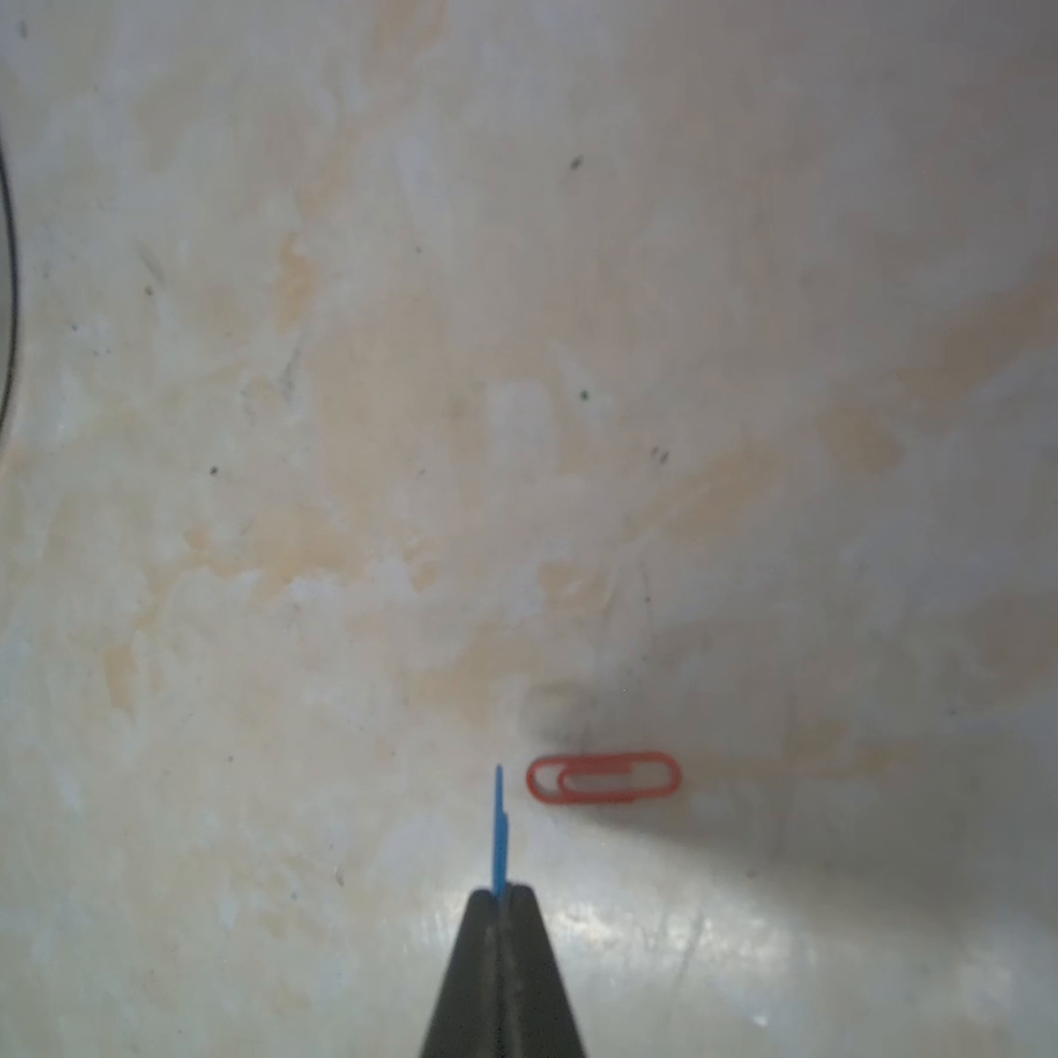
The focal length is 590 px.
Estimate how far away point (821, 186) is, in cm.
7.7
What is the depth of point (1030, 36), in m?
0.066
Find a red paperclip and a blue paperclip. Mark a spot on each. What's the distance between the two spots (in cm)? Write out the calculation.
Red paperclip: at (605, 778), depth ≈ 10.3 cm
Blue paperclip: at (501, 834), depth ≈ 11.2 cm
Difference in the image plane ≈ 2.2 cm
Depth difference = 11.2 - 10.3 = 0.9 cm
Total distance = √(difference in the image plane² + depth difference²) = √(2.2² + 0.9²) = 2.4 cm
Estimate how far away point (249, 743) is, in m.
0.145
